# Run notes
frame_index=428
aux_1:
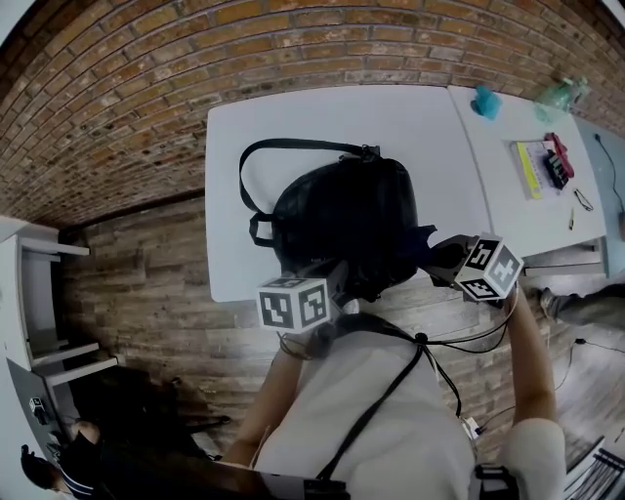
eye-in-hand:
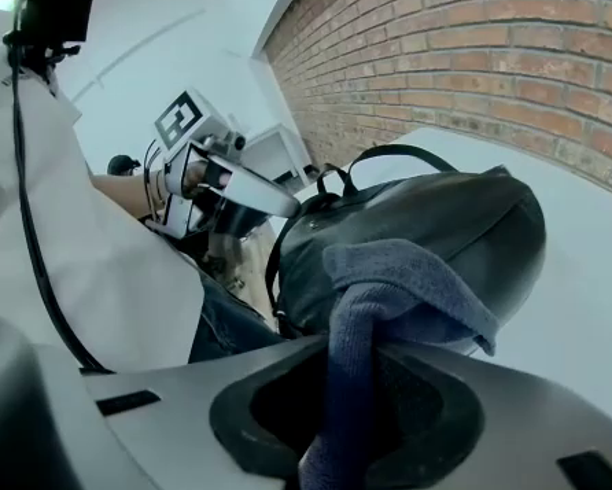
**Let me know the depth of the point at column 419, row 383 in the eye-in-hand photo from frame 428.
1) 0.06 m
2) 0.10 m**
1) 0.06 m

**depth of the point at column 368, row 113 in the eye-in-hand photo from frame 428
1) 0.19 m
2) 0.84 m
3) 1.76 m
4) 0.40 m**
2) 0.84 m

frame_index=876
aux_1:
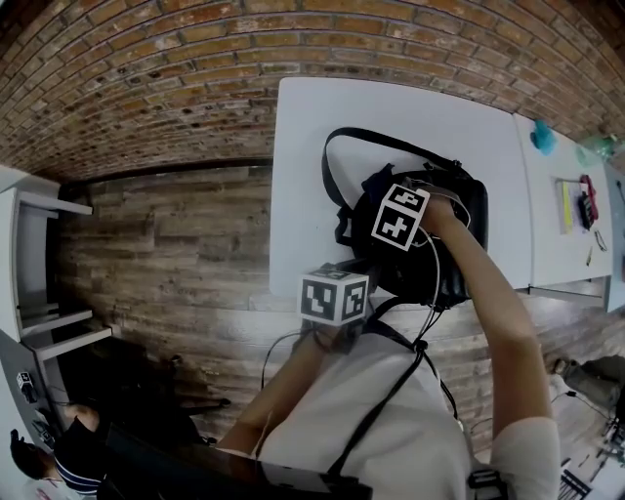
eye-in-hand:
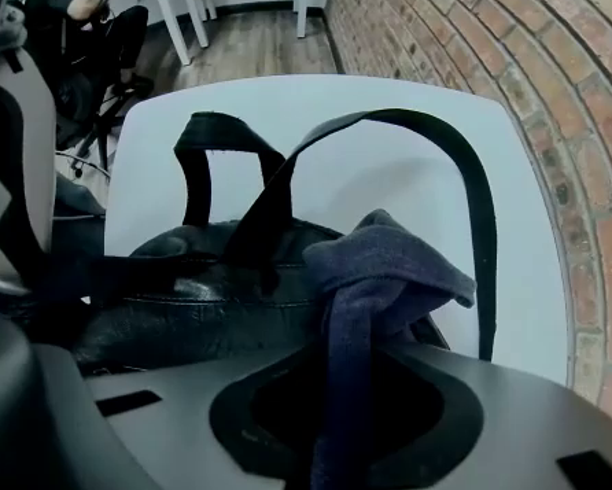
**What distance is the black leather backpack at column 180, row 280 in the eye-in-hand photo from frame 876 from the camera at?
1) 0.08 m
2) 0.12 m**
2) 0.12 m

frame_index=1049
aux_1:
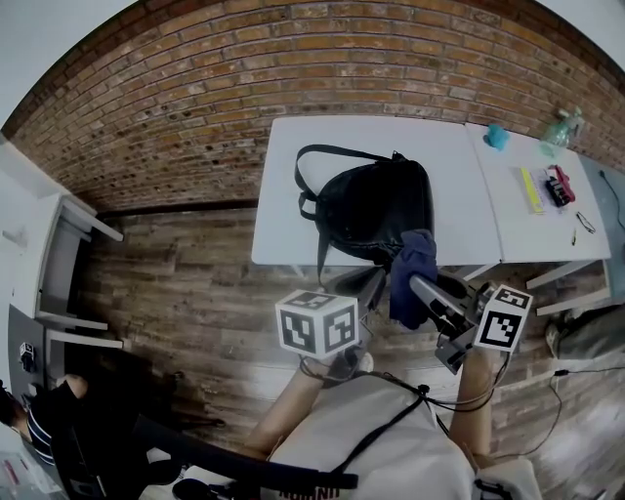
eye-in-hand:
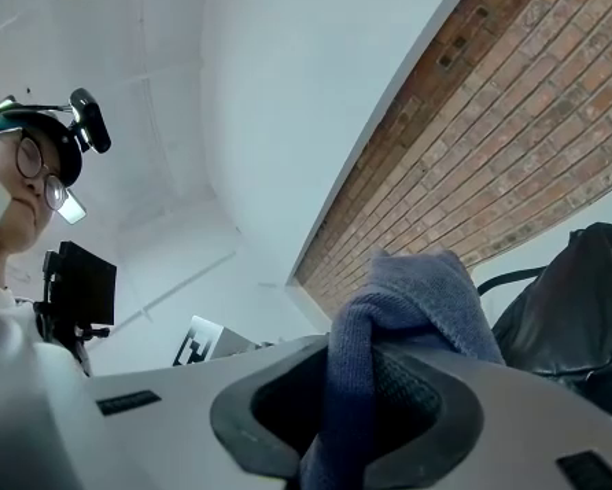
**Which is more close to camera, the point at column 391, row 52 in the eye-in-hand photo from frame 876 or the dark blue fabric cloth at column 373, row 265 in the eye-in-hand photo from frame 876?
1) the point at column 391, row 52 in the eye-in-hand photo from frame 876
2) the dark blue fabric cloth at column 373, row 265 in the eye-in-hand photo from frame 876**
2) the dark blue fabric cloth at column 373, row 265 in the eye-in-hand photo from frame 876

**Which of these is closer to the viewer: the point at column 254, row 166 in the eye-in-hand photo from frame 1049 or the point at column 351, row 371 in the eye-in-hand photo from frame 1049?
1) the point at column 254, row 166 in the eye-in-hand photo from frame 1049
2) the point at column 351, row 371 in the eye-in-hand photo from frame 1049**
2) the point at column 351, row 371 in the eye-in-hand photo from frame 1049

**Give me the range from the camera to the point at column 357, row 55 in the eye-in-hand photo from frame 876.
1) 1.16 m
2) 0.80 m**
2) 0.80 m

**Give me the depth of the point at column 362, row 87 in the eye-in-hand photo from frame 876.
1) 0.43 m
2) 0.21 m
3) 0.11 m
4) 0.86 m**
2) 0.21 m

